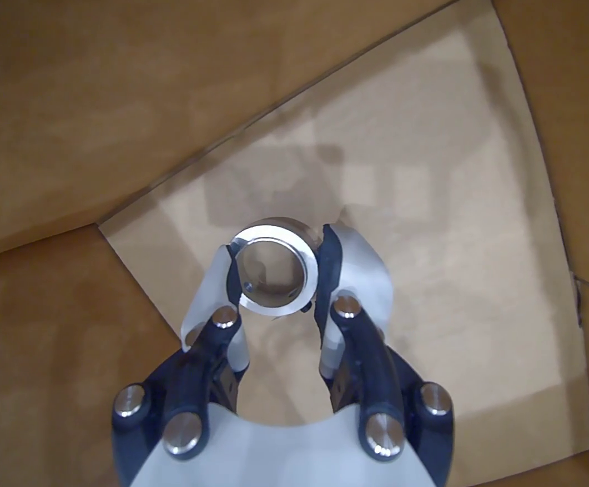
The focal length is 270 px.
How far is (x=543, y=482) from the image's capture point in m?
0.15

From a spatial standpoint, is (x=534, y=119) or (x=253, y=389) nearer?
(x=534, y=119)

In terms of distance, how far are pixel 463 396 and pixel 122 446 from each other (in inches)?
6.82

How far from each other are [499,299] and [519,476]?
0.515 ft

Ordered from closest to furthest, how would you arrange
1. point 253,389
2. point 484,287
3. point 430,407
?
point 430,407 < point 484,287 < point 253,389

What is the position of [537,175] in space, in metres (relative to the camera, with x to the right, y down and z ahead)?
(0.106, -0.030, 0.108)

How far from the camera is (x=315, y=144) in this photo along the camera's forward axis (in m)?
0.12

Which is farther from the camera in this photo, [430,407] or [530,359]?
[530,359]

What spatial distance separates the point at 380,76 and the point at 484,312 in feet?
0.41

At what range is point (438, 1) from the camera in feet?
0.31

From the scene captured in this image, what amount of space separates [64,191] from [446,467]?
0.458 ft

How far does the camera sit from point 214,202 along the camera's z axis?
0.13 m

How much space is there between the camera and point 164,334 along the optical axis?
0.501 feet

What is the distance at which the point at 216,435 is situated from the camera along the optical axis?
5.7 cm

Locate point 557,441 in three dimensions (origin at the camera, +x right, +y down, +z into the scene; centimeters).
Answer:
(17.9, 13.3, 15.4)

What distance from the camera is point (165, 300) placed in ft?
0.49

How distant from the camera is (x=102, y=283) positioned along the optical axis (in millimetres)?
133

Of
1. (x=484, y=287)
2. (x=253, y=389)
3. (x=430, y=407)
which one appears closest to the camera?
(x=430, y=407)

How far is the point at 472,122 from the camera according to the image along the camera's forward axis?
106 mm

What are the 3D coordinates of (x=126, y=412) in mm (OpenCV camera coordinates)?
(-43, 43, 64)

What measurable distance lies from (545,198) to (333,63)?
110 mm

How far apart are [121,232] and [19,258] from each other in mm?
45

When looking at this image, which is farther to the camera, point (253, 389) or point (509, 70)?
point (253, 389)
